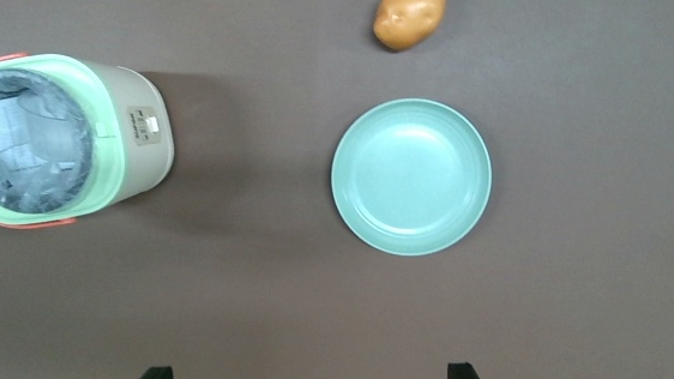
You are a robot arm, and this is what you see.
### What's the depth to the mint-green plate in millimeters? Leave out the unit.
594

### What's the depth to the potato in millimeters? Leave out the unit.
512

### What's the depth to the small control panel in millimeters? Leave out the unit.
509

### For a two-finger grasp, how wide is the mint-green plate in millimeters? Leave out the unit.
202

